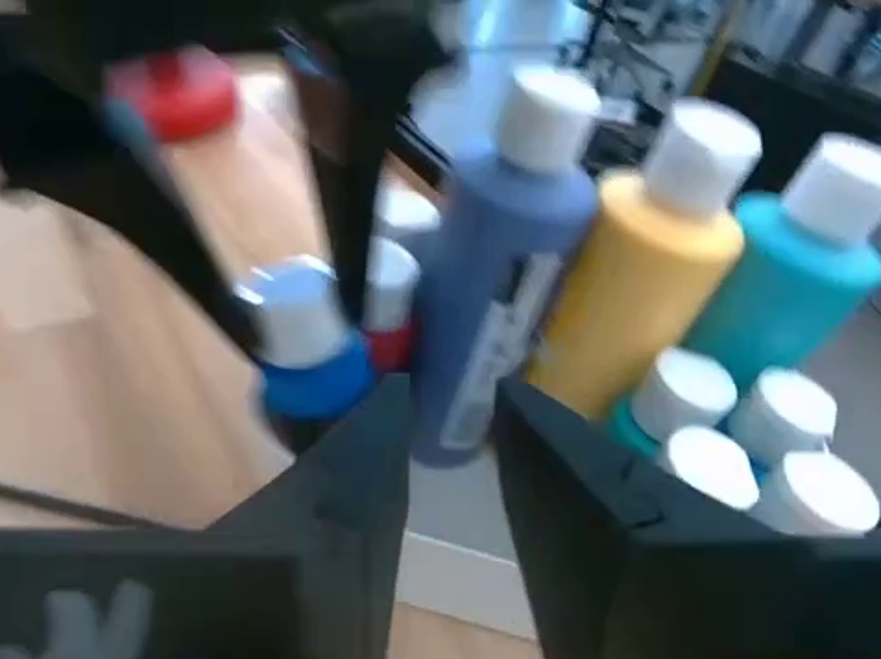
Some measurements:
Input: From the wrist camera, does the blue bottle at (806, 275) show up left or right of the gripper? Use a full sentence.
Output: With the gripper as reference, the blue bottle at (806, 275) sits to the right.
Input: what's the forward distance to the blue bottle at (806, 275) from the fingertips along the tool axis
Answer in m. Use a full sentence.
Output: Measured along the approach axis, the fingertips are short of the blue bottle at (806, 275) by 0.085m.
